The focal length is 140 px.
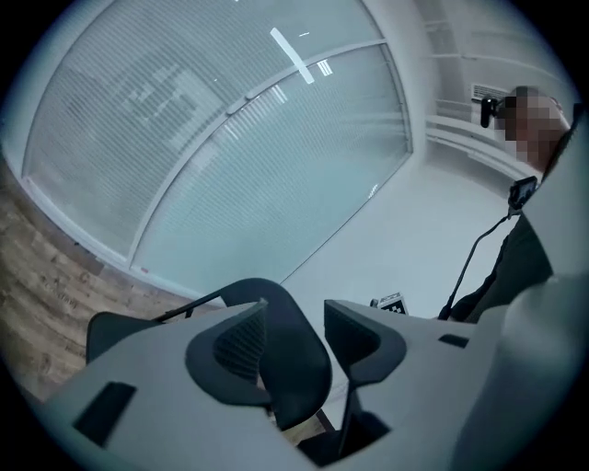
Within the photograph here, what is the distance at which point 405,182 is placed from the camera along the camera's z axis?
3.318 feet

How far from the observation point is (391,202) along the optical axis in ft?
3.376

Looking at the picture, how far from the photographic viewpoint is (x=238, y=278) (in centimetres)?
103.1

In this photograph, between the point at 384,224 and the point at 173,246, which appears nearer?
the point at 173,246

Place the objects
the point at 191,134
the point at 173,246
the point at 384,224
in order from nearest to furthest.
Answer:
the point at 191,134
the point at 173,246
the point at 384,224

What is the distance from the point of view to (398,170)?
41.65 inches

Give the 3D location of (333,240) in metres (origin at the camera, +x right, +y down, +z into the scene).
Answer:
(0.337, 0.048, 1.186)

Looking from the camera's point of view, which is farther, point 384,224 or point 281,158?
point 384,224

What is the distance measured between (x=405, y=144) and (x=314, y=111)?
3.418 feet

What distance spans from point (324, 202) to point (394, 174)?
2.586ft

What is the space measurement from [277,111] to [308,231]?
0.812 m

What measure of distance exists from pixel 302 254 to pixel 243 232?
0.552 meters

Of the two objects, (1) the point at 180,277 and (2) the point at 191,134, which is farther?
(1) the point at 180,277

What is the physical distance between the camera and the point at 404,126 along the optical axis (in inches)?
34.18

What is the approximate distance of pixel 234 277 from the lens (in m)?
1.007

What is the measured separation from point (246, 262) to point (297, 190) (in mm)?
626

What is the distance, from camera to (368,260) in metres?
0.994

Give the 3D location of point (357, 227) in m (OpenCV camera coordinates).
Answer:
(0.529, -0.063, 1.117)

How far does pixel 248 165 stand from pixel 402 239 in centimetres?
116.8

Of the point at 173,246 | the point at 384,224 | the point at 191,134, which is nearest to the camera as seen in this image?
the point at 191,134

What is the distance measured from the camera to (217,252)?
0.838 m

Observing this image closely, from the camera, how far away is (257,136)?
0.596 meters

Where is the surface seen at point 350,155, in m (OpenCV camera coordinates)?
(0.380, -0.547, 0.846)
